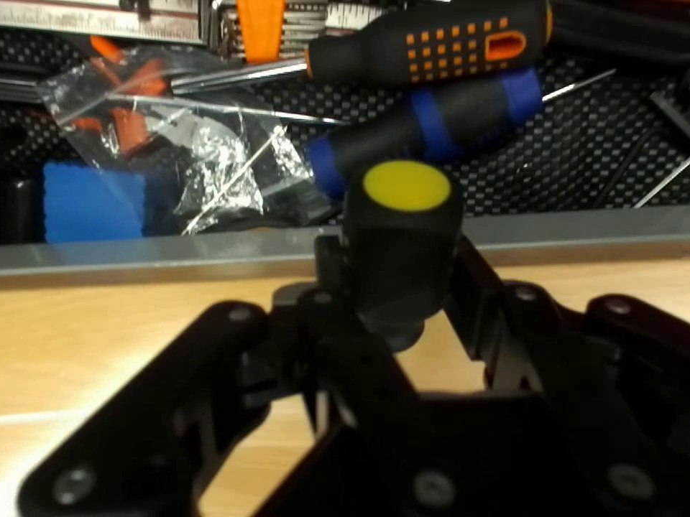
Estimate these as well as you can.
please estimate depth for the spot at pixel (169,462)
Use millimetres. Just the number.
78
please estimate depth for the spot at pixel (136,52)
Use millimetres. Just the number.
270
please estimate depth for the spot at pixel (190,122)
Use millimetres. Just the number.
279
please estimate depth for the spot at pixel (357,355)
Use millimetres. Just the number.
97
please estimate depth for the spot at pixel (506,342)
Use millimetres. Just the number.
116
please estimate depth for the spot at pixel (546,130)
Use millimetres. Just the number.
288
